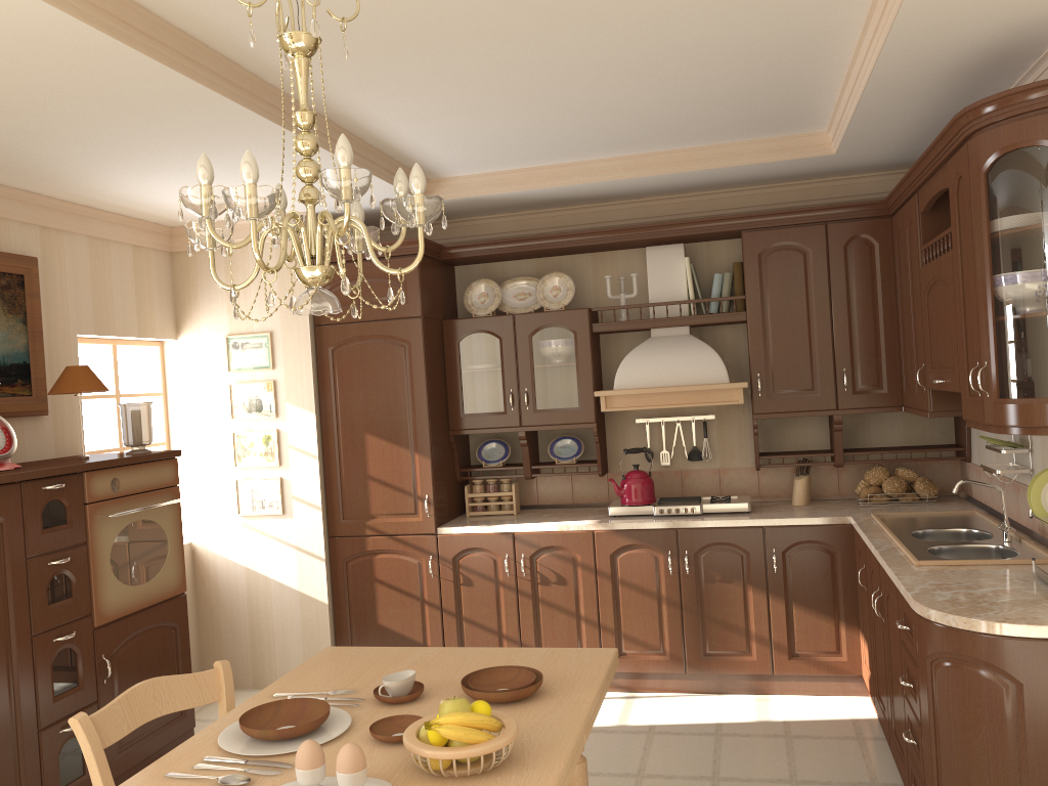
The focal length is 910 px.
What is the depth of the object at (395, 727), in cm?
201.7
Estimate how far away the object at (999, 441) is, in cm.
353.6
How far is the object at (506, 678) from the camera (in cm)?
224.2
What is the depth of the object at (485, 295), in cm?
497.0
